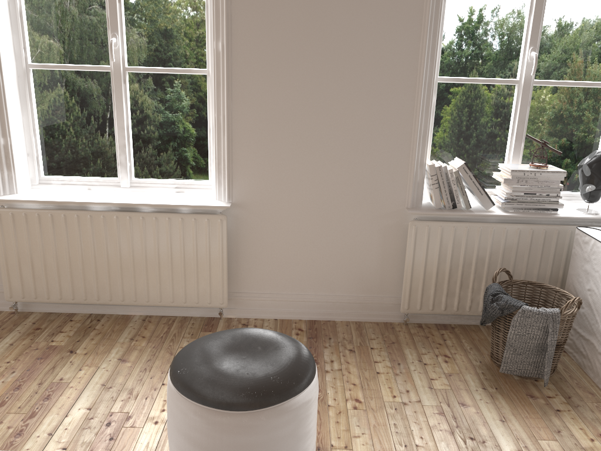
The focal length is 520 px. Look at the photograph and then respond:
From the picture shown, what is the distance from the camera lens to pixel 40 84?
280 centimetres

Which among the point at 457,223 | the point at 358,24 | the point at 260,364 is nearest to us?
the point at 260,364

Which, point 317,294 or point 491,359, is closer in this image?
point 491,359

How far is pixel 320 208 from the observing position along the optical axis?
109 inches

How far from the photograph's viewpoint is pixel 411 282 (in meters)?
2.81

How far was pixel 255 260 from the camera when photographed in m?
2.86

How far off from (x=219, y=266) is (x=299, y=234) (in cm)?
46

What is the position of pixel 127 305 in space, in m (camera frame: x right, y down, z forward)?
(-0.95, 0.44, 2.86)

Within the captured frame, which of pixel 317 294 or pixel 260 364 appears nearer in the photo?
pixel 260 364

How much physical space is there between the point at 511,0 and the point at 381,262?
1511 mm

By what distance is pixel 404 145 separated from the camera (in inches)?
105

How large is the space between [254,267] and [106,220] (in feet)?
2.68

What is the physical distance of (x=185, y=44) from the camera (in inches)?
108

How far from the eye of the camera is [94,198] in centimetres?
275

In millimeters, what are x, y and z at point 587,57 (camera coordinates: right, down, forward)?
(1519, -889, 2751)

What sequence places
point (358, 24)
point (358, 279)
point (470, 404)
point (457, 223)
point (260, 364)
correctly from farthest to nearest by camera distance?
point (358, 279) > point (457, 223) > point (358, 24) > point (470, 404) > point (260, 364)

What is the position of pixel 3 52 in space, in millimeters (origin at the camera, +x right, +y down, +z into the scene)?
(-1489, -867, 2612)

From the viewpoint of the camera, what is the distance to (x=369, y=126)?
2651 mm

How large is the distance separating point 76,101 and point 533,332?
258cm

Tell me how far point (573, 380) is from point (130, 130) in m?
2.58

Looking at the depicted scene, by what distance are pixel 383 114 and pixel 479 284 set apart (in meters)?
1.05

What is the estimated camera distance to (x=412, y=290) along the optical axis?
2.83 metres
